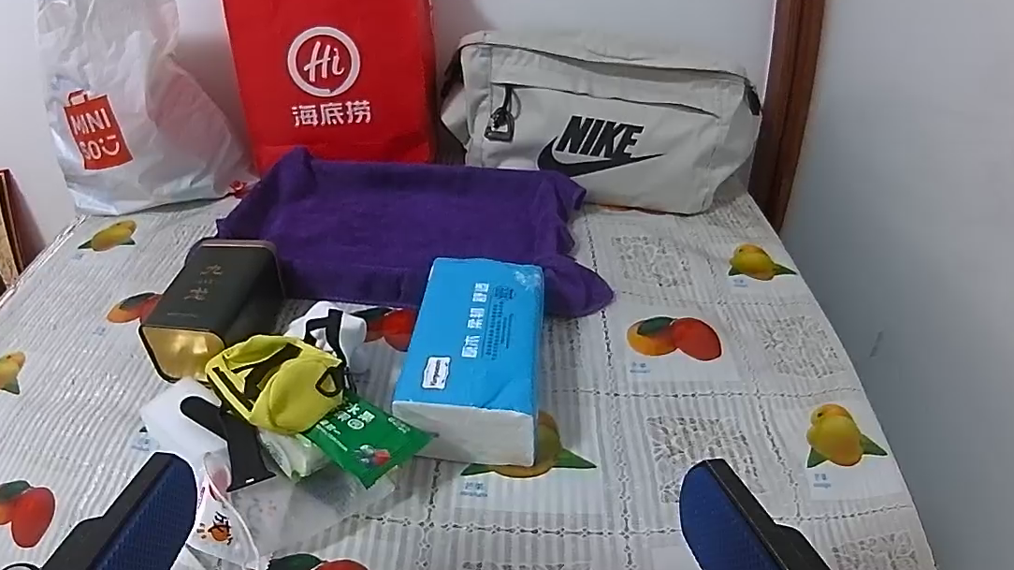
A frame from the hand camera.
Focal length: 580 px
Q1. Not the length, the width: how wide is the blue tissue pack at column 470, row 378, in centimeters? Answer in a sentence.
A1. Width-wise, the blue tissue pack at column 470, row 378 comes in at 8.6 centimeters.

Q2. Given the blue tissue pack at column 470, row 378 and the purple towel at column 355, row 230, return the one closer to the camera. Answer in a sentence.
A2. The nearer to the camera, of the blue tissue pack at column 470, row 378 and the purple towel at column 355, row 230, is the blue tissue pack.

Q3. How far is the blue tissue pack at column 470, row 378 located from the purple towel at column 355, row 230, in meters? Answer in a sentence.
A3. The blue tissue pack at column 470, row 378 and the purple towel at column 355, row 230 sit about 0.297 meters from each other.

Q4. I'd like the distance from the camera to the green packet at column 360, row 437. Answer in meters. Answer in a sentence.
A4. Relative to the camera, the green packet at column 360, row 437 sits at a depth of 0.336 meters.

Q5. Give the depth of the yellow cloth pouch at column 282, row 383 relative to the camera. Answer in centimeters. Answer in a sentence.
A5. Relative to the camera, the yellow cloth pouch at column 282, row 383 sits at a depth of 33.5 centimeters.

